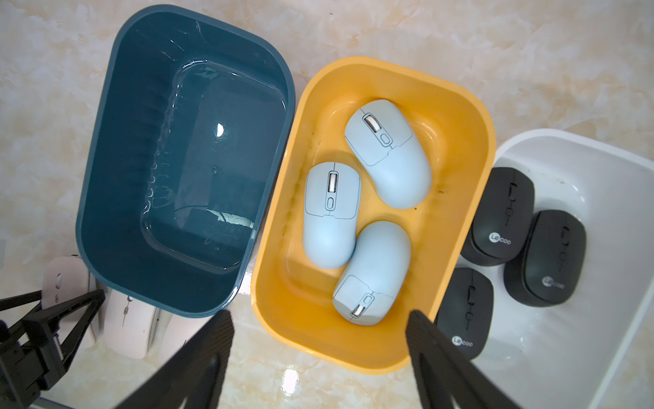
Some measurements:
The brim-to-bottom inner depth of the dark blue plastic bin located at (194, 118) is 3 in.
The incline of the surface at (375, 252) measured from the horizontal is 31 deg.
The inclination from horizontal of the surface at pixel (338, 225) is 3 deg.
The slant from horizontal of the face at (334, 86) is 83 deg.
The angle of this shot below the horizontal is 83 deg.
